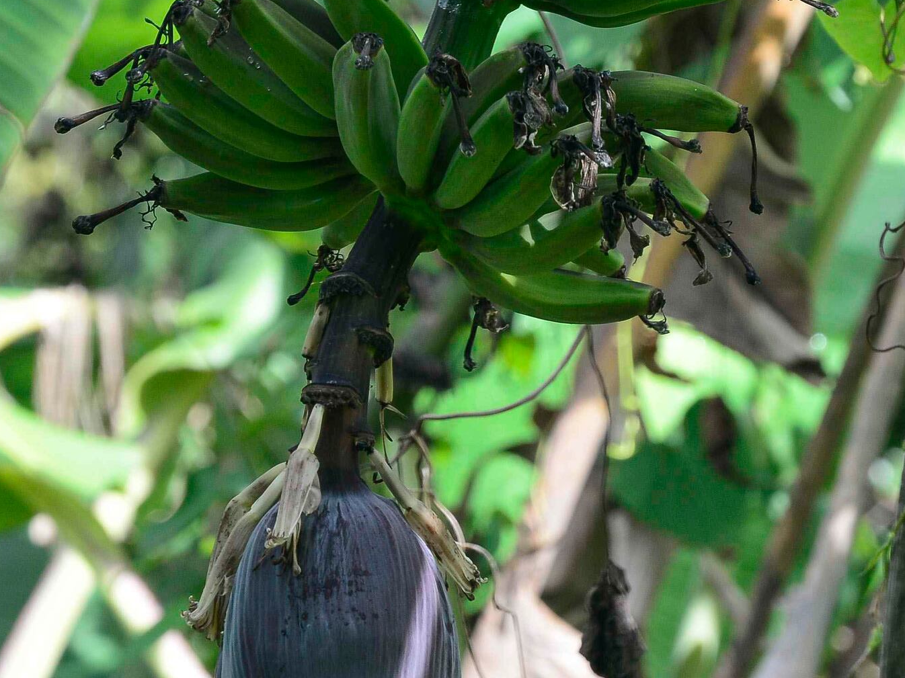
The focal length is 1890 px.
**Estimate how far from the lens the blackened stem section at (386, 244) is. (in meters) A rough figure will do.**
0.99 meters

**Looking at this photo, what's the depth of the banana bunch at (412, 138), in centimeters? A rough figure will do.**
96 centimeters

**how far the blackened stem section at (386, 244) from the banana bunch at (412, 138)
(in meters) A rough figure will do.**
0.06 meters

